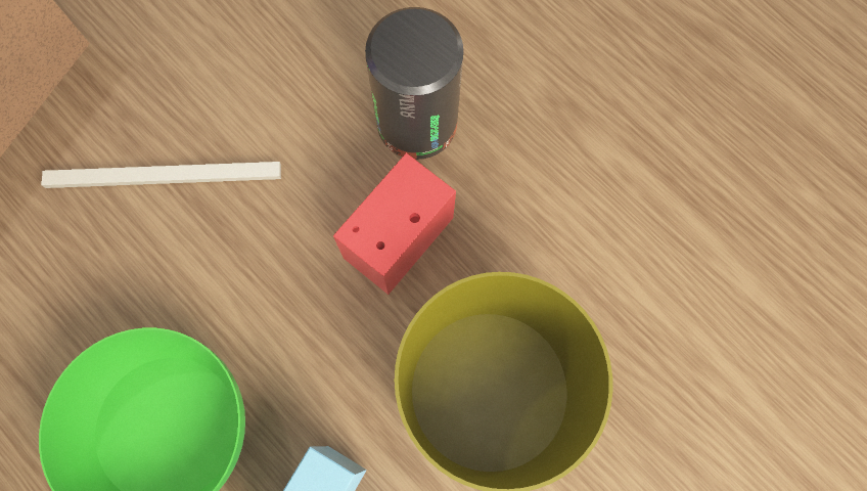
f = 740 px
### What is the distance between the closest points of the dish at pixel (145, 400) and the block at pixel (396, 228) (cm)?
~11.4 cm

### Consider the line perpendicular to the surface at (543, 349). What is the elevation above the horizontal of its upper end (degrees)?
~89°

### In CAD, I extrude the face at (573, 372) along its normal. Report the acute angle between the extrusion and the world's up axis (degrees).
~85°

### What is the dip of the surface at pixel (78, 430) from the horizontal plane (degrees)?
~67°

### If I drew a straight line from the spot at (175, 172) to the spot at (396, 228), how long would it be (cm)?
~20.0 cm

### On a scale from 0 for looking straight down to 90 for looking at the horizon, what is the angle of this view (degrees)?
~15°

